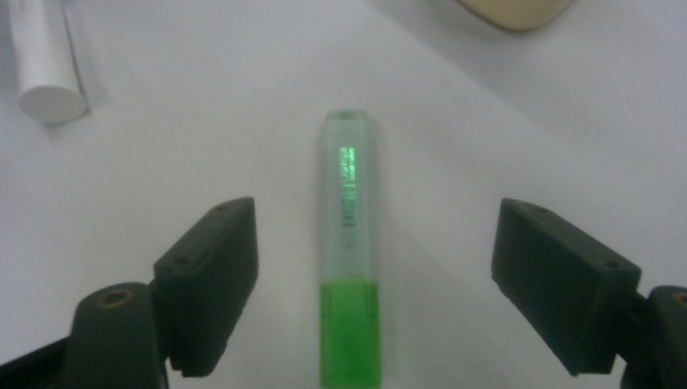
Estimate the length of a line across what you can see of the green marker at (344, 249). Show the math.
True size ~ 1.9 cm
Opposite edges: (326, 249), (371, 249)
Size in the image = 371 - 326 = 45 px
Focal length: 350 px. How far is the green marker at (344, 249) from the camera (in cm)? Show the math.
Depth = focal length * true size / size in the image = 350 * 1.9 / 45 = 14.8 cm
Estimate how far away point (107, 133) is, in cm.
18.8
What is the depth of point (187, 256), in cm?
7.0
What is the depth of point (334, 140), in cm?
16.4
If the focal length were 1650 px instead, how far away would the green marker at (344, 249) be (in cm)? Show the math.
Depth = focal length * true size / size in the image = 1650 * 1.9 / 45 = 69.7 cm
